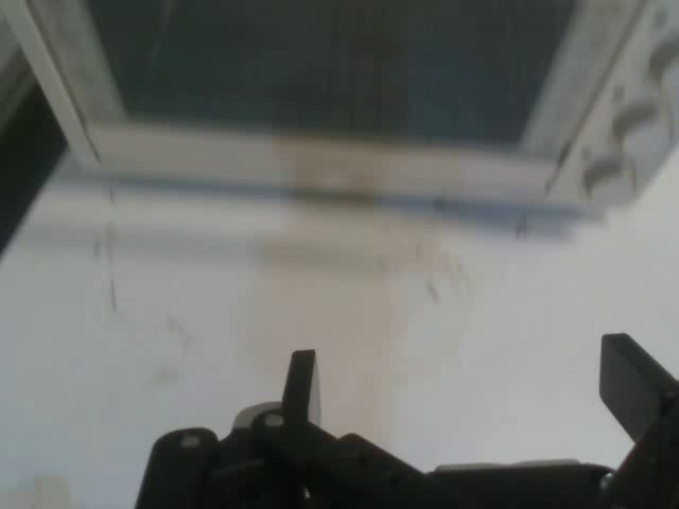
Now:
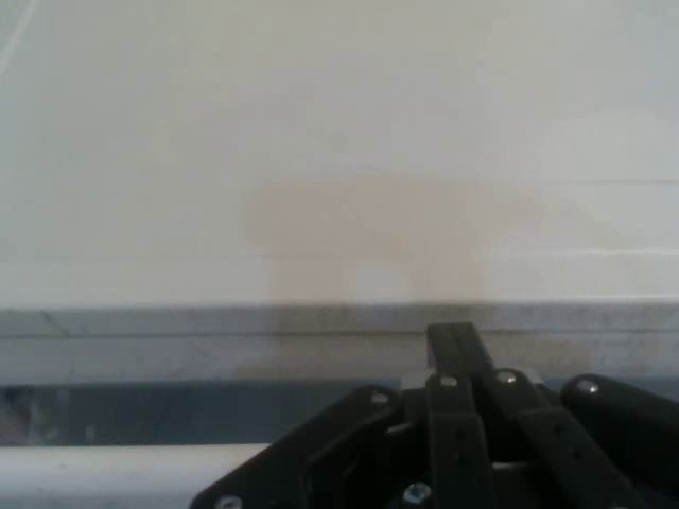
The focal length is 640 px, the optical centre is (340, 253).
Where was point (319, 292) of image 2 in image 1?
out of view
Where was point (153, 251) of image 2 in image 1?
out of view
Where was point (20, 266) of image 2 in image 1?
out of view
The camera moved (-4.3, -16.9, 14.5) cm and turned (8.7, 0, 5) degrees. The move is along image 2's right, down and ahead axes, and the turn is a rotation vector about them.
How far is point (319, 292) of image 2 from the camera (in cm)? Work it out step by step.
Same point in image 1: out of view, so can't triangulate
Depth by eye ≈ 21.3 cm
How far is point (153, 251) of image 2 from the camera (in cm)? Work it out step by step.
Same point in image 1: out of view, so can't triangulate
Depth by eye ≈ 22.3 cm
